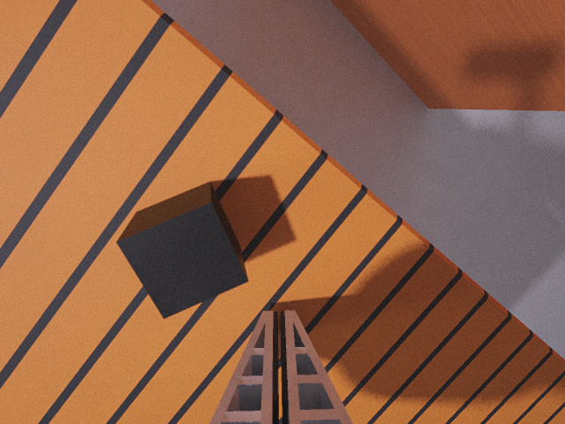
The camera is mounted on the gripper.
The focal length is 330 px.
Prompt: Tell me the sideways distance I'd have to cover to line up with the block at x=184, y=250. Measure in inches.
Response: 1.0 in left.

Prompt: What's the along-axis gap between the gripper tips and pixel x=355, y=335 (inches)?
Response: 0.4 in.

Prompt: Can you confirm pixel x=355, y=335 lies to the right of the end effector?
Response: Yes.

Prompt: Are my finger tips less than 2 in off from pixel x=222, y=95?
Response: No.

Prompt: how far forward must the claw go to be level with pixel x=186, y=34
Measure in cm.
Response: 0.9 cm.

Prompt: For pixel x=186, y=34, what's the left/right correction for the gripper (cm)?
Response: 2.8 cm left.

